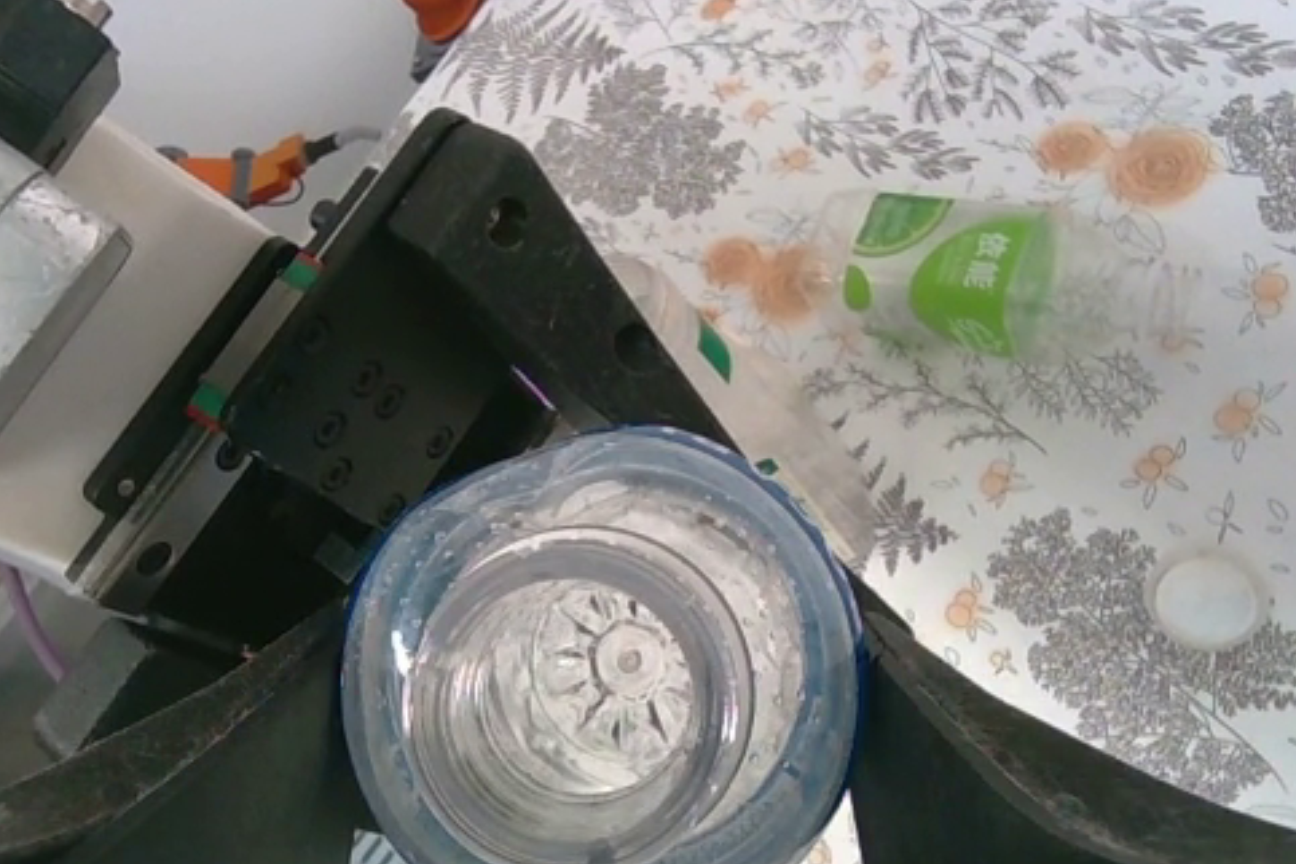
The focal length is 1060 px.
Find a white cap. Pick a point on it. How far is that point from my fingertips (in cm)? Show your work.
Where the fingertips would meet: at (610, 633), depth: about 14.9 cm
White cap: at (1203, 597), depth: about 40.4 cm
Forward = object depth - fingertip depth = 40.4 - 14.9 = 25.5 cm
Right of the fingertips: about 22.5 cm
Down from the fingertips: about 1.9 cm
Total distance = sqrt(forward^2 + right^2 + down^2) = sqrt(25.5^2 + 22.5^2 + 1.9^2) = 34.1 cm
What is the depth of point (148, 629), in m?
0.163
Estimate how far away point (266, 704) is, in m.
0.103
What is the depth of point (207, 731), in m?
0.096
